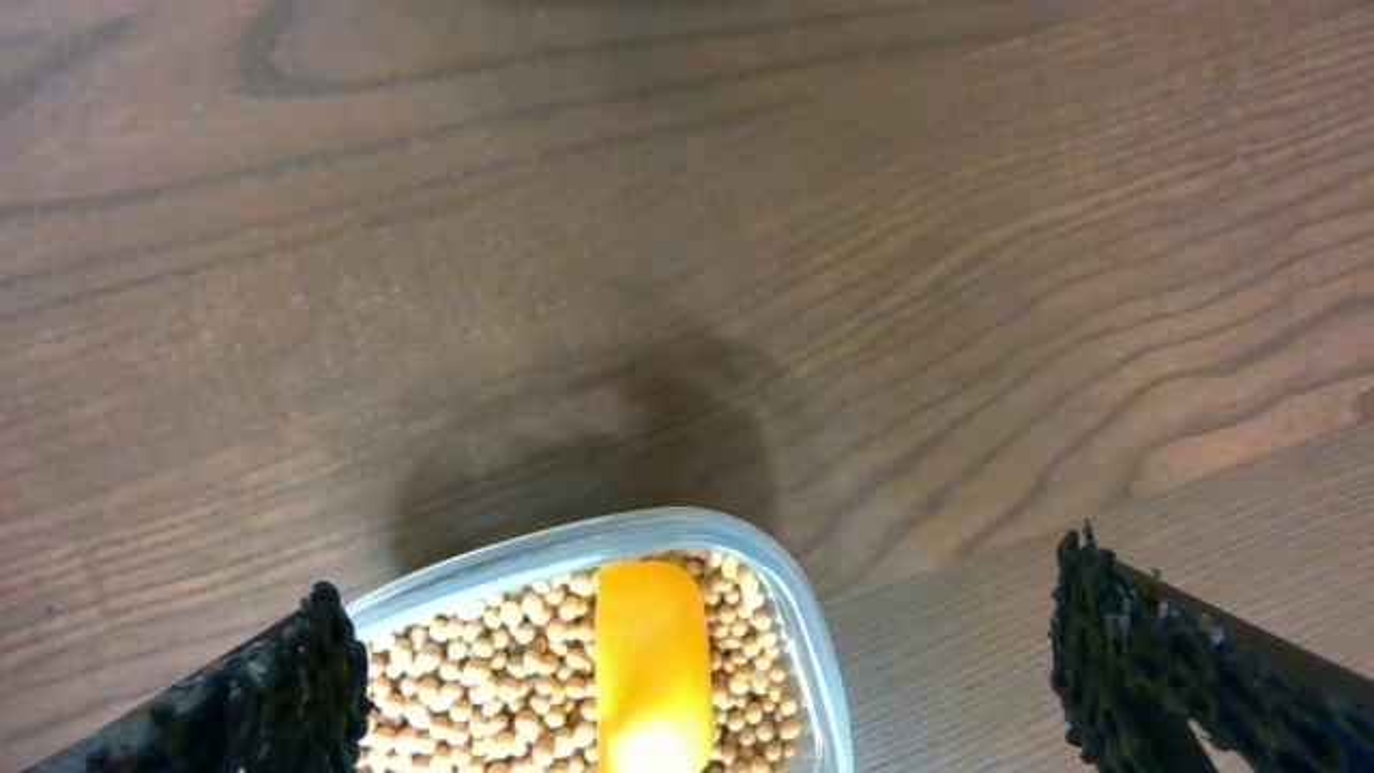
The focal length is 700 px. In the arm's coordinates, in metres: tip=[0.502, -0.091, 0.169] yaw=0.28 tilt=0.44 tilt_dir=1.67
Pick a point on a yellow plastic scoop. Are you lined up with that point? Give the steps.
Yellow plastic scoop: pixel (655, 728)
Going straight down, the gripper lands at: (642, 474)
Offset right in the picture ~ 0.001 m
Offset up in the picture ~ -0.055 m
Picture right, in the arm's axes = (cos(yaw), sin(yaw)) = (cos(0.28), sin(0.28)) = (0.961, 0.276)
Picture up, in the arm's axes = (-sin(yaw), cos(yaw)) = (-0.276, 0.961)
Move = offset right * picture right + offset up * picture up = 0.001 * (0.961, 0.276) + (-0.055) * (-0.276, 0.961) = (0.016, -0.053) m
Target = tip + move = (0.502, -0.091) + (0.016, -0.053) = (0.518, -0.144) m
Length of the move = sqrt(0.016**2 + (-0.053)**2) = 0.055 m
Lined up (within 0.02 m)? 0.055 >= 0.02, so no
